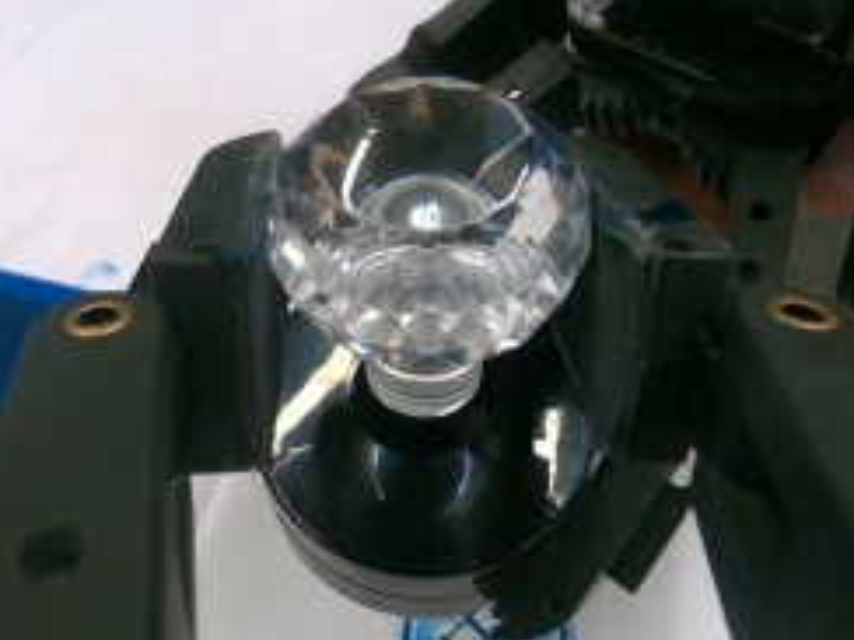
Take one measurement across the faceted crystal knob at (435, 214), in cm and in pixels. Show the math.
Actual size ≈ 3.2 cm
Edge pixels: (324, 326), (534, 116)
Size in the image = √((534 − 324)² + (326 − 116)²) = 297 px
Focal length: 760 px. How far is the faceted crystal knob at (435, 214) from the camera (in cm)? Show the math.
Depth = focal length × actual size / size in the image = 760 × 3.2 / 297 = 8.2 cm
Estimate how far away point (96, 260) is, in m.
0.281
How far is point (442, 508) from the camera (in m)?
0.099
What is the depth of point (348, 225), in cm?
7.9
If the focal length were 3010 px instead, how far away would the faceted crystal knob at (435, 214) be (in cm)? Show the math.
Depth = focal length × actual size / size in the image = 3010 × 3.2 / 297 = 32.4 cm
